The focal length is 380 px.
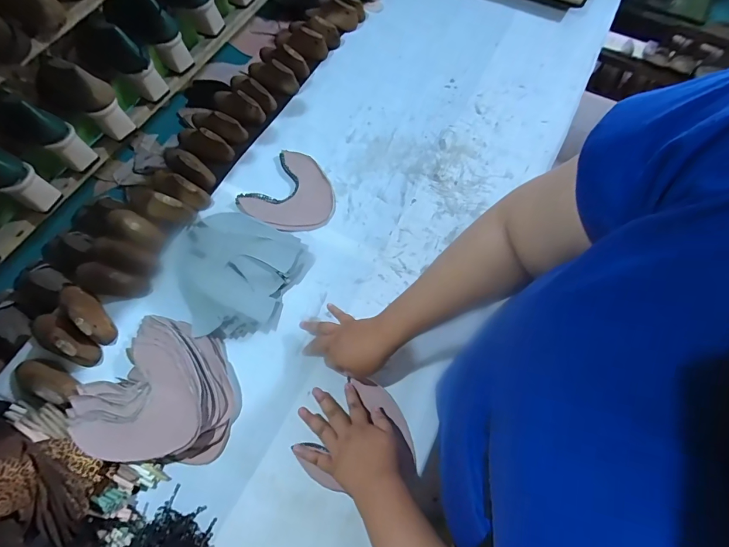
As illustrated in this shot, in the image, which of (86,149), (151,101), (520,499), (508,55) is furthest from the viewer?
(508,55)

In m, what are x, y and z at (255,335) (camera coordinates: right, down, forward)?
(-0.187, 0.106, 0.653)

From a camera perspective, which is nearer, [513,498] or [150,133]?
[513,498]

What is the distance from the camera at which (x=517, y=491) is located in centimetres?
27.0

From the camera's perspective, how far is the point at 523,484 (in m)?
0.268

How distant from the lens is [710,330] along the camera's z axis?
0.644ft

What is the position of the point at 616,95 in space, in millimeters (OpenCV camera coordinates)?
(1031, -730, 1567)

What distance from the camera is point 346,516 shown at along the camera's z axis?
55.8cm

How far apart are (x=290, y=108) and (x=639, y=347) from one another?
82.4 cm

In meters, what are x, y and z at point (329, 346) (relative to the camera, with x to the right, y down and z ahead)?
(-0.052, 0.110, 0.576)

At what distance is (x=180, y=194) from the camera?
0.742 metres

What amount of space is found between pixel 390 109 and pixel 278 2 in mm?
692

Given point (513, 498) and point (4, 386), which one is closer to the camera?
point (513, 498)

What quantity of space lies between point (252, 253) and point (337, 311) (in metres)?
0.180

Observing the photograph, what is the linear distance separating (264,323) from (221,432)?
0.178 metres

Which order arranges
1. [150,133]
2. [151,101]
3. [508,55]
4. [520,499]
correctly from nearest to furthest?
[520,499] → [151,101] → [508,55] → [150,133]

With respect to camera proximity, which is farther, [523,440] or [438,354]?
[438,354]

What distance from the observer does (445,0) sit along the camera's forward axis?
1.005m

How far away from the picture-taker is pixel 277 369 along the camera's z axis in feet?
2.085

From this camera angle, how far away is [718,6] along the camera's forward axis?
1.189m

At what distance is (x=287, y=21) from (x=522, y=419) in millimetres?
1317

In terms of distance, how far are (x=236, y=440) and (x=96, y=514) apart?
0.199 meters

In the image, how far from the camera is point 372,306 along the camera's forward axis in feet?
2.198
